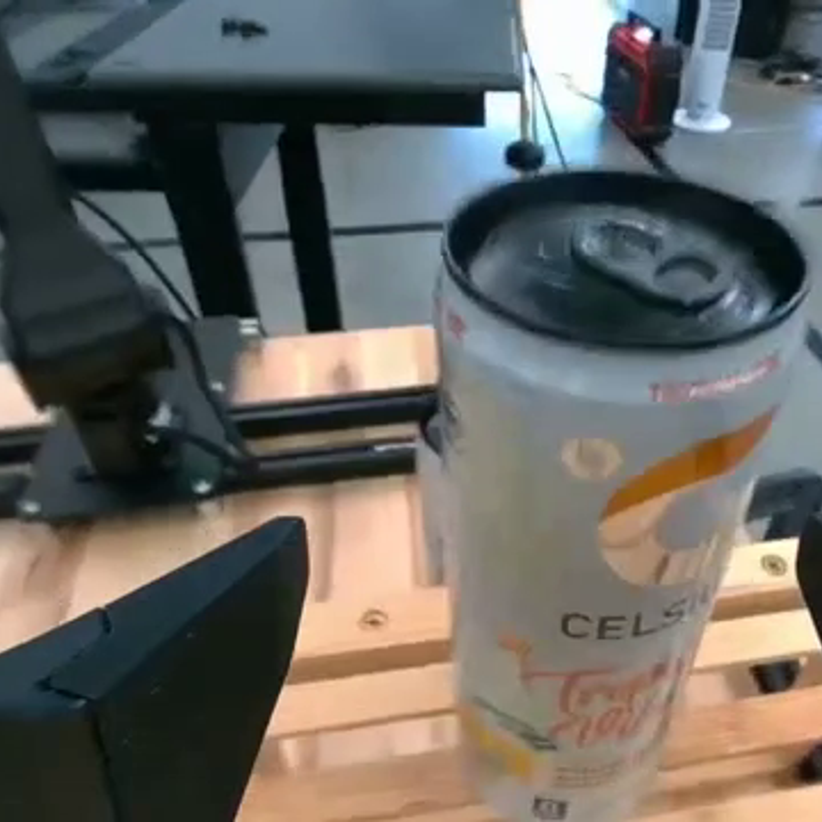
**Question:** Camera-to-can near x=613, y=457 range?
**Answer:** 0.10 m.

